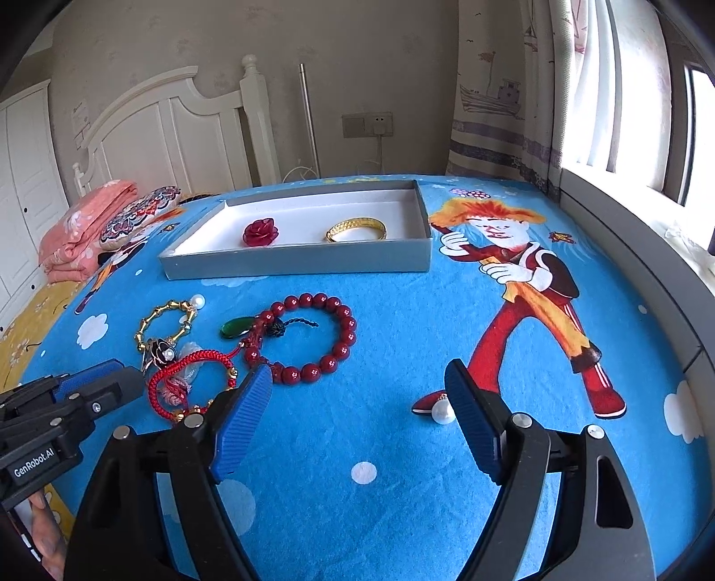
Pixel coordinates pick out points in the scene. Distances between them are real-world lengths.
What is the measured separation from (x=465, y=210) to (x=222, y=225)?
1.135 ft

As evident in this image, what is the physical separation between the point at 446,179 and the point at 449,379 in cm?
43.0

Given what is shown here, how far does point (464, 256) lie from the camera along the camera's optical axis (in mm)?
253

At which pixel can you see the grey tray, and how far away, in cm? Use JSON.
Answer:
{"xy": [295, 264], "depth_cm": 24.2}

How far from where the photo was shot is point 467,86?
50.3cm

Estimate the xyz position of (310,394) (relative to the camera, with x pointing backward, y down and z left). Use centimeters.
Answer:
(-15.7, 6.0, 2.9)

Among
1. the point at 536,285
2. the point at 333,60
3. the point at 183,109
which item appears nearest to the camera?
the point at 536,285

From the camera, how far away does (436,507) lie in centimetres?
9.9

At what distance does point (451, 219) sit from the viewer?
0.32m

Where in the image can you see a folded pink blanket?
[81, 233]

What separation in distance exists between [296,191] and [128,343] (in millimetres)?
296

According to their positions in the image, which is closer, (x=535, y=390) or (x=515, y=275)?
(x=535, y=390)

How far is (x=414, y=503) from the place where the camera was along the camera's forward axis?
0.335ft

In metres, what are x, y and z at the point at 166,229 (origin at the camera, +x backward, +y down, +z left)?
(-0.412, -0.122, 0.358)

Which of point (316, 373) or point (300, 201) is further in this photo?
point (300, 201)

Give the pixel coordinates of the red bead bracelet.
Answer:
(344, 340)

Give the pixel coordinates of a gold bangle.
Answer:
(356,230)

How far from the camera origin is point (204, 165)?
0.93 m

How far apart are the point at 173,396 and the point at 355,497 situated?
129mm

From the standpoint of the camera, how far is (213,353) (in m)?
0.17

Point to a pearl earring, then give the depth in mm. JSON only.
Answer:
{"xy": [443, 411], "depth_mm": 130}

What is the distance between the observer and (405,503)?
103 millimetres
